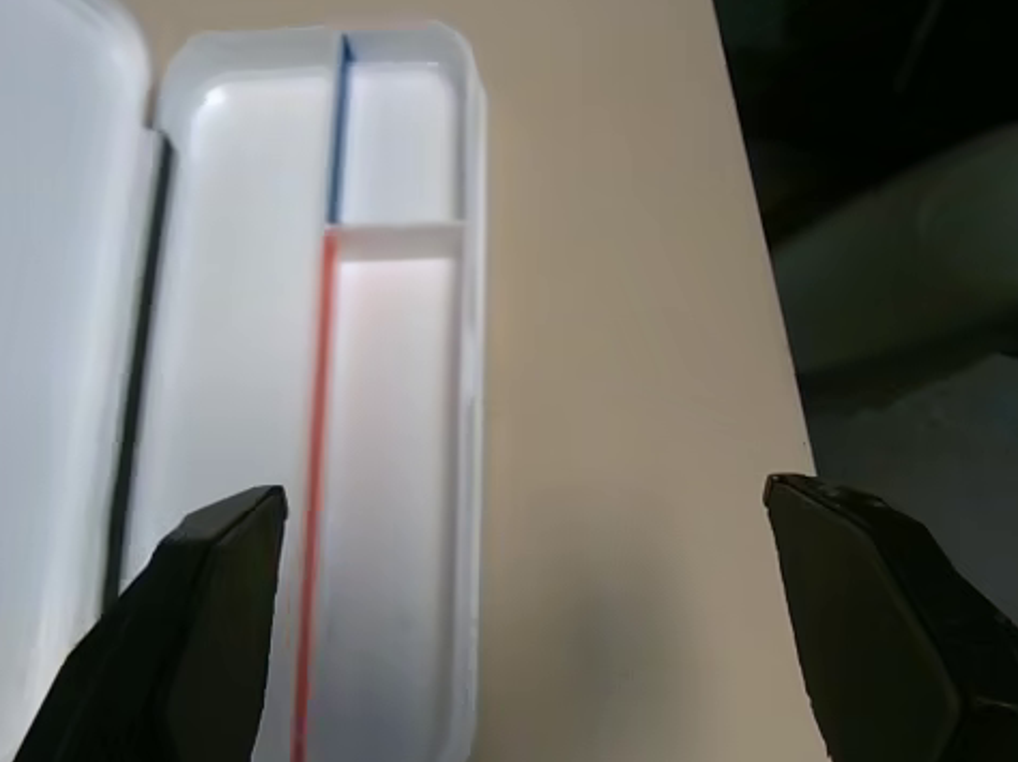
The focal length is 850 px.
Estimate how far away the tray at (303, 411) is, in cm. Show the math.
Actual span ≈ 8.4 cm
Endpoints: (141, 408), (483, 415)
Span in the image = √((483 - 141)² + (415 - 408)²) = 342 px
Distance from the camera = focal length × actual span / span in the image = 850 × 8.4 / 342 = 20.9 cm
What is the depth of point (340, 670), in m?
0.194
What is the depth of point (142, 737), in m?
0.076
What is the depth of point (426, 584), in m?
0.198
